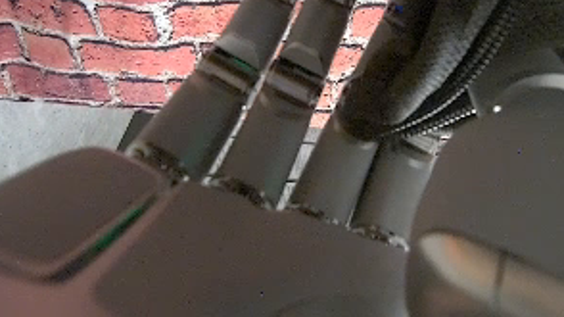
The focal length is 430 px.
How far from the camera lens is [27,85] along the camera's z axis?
0.857m

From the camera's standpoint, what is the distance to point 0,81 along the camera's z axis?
33.67 inches

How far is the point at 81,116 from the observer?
1484mm

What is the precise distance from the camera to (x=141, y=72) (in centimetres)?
79.0

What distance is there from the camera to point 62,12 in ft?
2.401

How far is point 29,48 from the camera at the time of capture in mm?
801
